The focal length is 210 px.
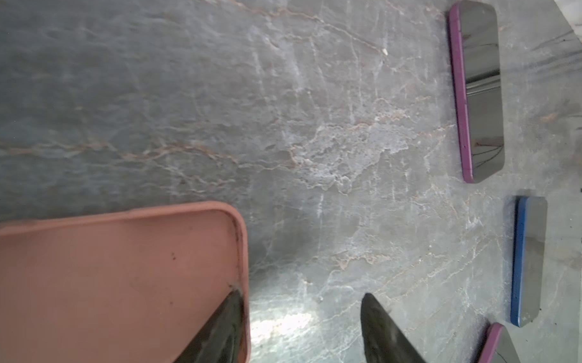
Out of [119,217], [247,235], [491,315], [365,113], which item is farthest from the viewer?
[491,315]

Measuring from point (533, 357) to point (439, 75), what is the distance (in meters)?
0.397

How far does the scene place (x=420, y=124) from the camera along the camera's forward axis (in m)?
0.161

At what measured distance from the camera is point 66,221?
0.075 metres

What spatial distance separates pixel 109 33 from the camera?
79 mm

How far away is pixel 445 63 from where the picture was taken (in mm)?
174

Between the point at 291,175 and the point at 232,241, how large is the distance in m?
0.041

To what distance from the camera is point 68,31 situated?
0.075 metres

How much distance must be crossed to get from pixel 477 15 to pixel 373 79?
13.4 centimetres

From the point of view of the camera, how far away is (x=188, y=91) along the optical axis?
91 mm

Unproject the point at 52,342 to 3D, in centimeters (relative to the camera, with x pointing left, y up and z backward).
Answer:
(7.8, -4.9, -7.4)

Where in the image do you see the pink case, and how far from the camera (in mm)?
(118, 273), 80 mm

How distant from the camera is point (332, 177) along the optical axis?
0.405ft

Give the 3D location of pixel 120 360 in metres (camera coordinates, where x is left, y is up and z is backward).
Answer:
(0.062, -0.061, -0.081)

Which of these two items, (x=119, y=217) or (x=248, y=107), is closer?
(x=119, y=217)

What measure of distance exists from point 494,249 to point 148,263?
0.312 metres

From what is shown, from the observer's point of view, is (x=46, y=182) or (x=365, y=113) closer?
(x=46, y=182)

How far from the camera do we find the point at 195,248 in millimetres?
91
